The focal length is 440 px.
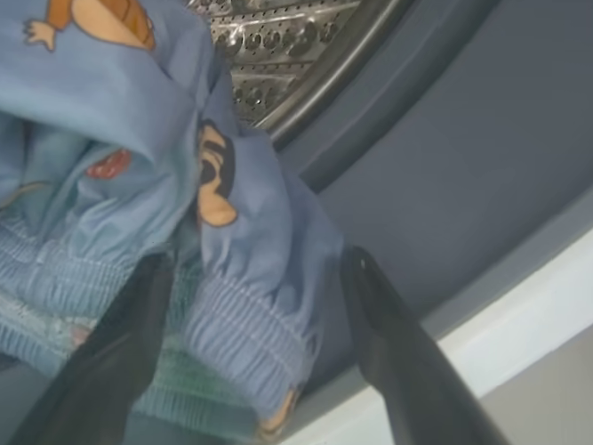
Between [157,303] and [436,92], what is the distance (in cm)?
8.8

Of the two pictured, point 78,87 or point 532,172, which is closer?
point 78,87

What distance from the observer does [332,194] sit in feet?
0.427

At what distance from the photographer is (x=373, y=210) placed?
12.2cm

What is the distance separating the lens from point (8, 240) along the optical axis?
0.348 feet

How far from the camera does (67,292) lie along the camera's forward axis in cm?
10.4

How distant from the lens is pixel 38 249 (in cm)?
10.5

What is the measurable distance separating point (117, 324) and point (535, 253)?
8.7 centimetres

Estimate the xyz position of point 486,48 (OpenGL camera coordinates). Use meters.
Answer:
(0.047, 0.043, -0.108)

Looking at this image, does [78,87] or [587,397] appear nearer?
[78,87]

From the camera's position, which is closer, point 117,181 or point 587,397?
point 117,181

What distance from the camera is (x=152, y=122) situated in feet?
0.272

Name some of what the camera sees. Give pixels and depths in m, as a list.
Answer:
- grey gasket (481, 77): 0.108 m

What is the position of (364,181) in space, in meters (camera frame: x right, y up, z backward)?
(0.019, 0.012, -0.125)

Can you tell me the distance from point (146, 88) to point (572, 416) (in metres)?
0.192

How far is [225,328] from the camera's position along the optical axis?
0.088m

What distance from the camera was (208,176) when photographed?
0.094 meters
